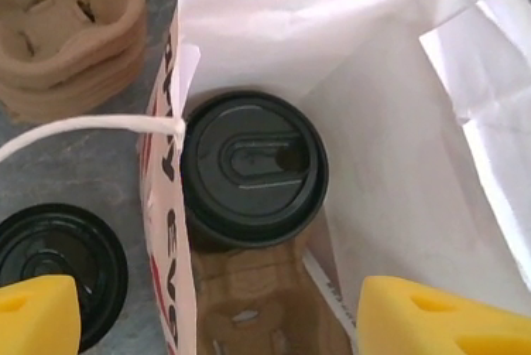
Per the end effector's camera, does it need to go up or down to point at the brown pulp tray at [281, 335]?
down

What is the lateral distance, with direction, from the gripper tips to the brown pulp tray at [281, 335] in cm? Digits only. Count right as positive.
4.4

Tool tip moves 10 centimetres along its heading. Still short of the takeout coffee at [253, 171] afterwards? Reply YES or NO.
YES

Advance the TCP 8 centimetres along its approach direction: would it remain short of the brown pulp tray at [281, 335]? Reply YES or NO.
YES

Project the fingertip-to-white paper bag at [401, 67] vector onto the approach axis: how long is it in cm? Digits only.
17.7

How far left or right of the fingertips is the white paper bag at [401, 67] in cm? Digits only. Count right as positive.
8.8

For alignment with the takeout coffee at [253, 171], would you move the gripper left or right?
right

